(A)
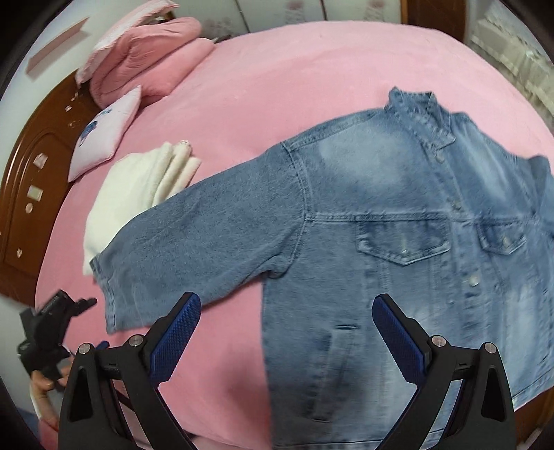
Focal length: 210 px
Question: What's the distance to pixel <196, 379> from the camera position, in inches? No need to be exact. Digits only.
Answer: 8

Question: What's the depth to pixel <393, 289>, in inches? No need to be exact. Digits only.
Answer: 8

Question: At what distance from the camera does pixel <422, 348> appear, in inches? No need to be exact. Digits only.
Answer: 2

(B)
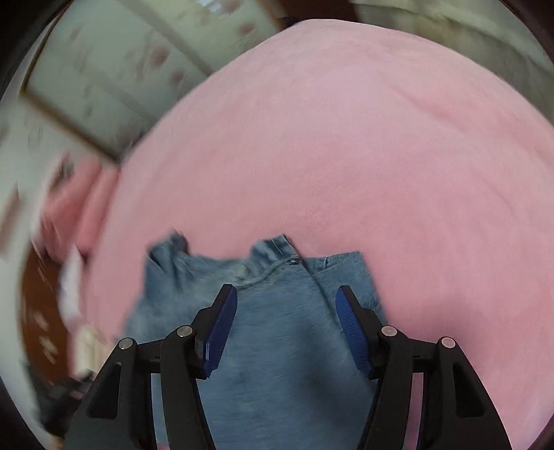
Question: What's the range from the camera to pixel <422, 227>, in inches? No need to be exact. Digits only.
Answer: 7

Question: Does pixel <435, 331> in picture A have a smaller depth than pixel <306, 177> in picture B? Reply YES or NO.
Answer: YES.

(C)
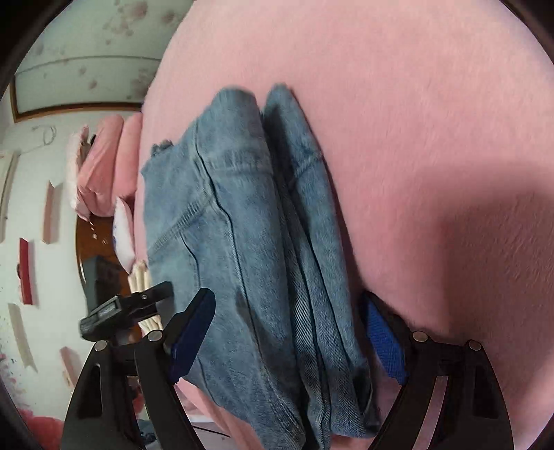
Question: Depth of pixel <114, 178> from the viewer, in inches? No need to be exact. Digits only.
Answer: 43

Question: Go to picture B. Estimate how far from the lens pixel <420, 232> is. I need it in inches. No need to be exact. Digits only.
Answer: 7

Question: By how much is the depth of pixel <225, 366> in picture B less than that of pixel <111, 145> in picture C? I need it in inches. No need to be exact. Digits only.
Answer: 32

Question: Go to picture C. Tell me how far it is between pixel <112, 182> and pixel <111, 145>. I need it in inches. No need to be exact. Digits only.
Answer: 11

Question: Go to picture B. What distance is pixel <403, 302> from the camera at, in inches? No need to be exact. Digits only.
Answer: 7

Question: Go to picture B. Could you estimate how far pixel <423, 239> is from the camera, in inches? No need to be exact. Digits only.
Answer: 7

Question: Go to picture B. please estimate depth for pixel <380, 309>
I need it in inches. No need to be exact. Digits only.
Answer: 7

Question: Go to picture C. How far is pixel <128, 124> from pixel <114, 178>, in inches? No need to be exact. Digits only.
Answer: 16

